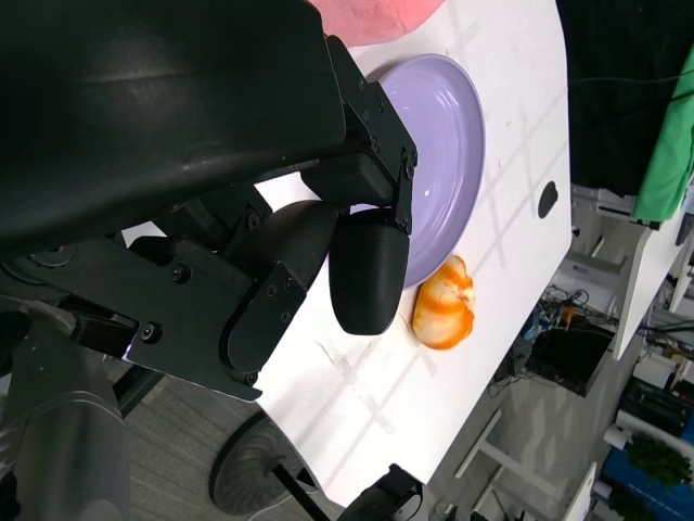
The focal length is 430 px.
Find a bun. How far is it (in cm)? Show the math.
Pixel: (445, 307)
Endpoints: (442, 264), (442, 350)
Size in pixels = 350 - 264 = 86 px
Physical size ~ 9.7 cm
Distance = focal length * physical size / size in pixels = 430 * 9.7 / 86 = 48.5 cm
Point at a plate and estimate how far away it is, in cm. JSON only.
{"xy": [445, 142], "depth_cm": 42.1}
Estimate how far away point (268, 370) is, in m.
0.352
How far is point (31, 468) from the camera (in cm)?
37.7
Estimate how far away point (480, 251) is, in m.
0.572
